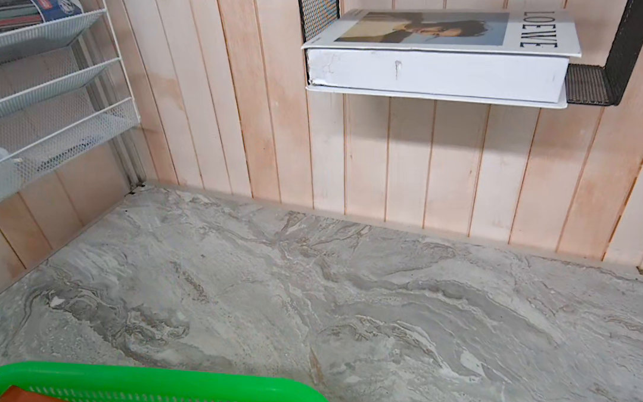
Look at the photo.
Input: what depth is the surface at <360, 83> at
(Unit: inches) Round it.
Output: I'd say 18 in.
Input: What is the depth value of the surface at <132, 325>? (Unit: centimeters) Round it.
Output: 56 cm or so.
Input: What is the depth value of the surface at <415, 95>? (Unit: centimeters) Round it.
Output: Its depth is about 44 cm.
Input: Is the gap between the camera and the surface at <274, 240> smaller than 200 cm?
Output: Yes.
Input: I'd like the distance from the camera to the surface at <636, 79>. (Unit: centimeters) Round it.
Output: The surface at <636, 79> sits about 50 cm away.
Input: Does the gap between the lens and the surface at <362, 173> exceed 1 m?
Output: No.
